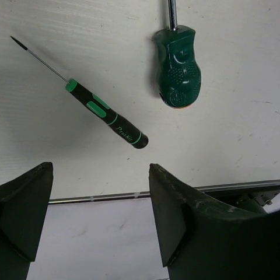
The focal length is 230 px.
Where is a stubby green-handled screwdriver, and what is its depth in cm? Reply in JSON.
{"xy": [178, 66], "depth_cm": 16.5}
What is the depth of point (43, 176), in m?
0.131
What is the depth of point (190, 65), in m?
0.167
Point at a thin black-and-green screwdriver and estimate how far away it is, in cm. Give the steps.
Position in the image: (101, 111)
Edges: (14, 40), (145, 145)
Apparent size = sqrt((145 - 14)^2 + (145 - 40)^2) = 168 px
Real size ≈ 14.4 cm
Depth = focal length * real size / apparent size = 230 * 14.4 / 168 = 19.7 cm
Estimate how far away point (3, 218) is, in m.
0.083
